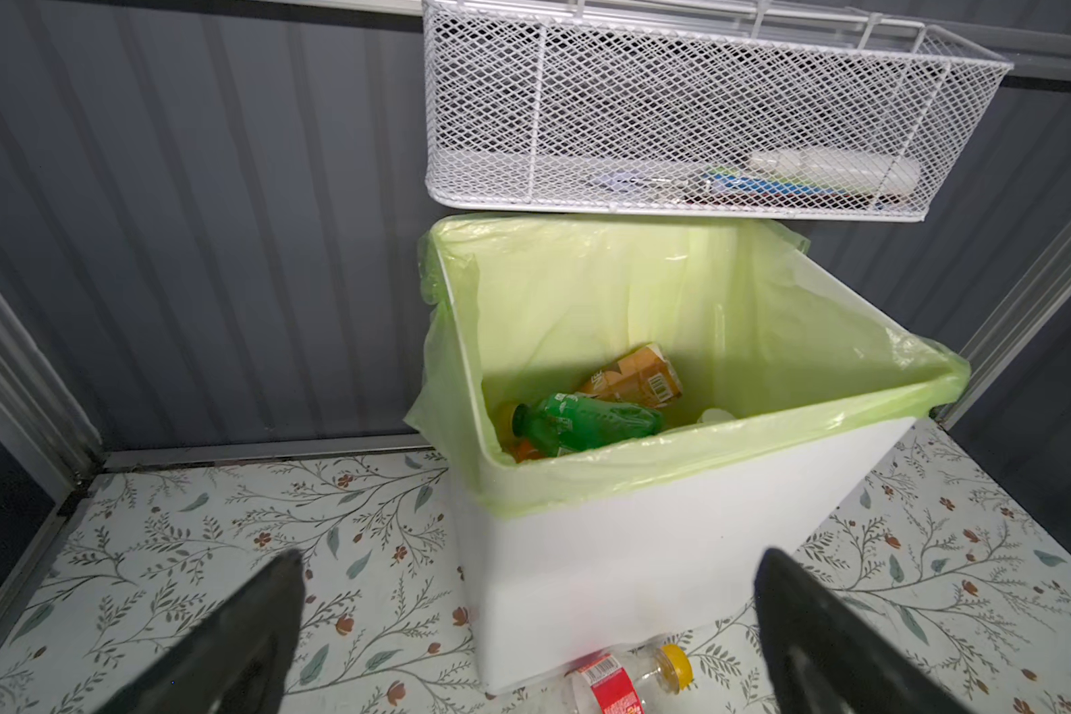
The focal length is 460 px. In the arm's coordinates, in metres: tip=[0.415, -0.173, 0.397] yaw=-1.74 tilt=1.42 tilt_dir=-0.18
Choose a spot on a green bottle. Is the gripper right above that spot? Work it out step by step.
Green bottle: pixel (586, 420)
Spot straight below the gripper: below the picture
Offset right in the picture ≈ 0.076 m
Offset up in the picture ≈ 0.240 m
Picture right, in the arm's axes = (cos(yaw), sin(yaw)) = (cos(-1.74), sin(-1.74)) = (-0.168, -0.986)
Picture up, in the arm's axes = (-sin(yaw), cos(yaw)) = (0.986, -0.168)
Move = offset right × picture right + offset up × picture up = 0.076 × (-0.168, -0.986) + 0.240 × (0.986, -0.168) = (0.224, -0.115) m
New position = tip + move = (0.415, -0.173) + (0.224, -0.115) = (0.639, -0.288) m
Distance to move = √(0.224² + (-0.115)²) = 0.252 m
Lined up (within 0.02 m)? 0.252 ≥ 0.02, so no
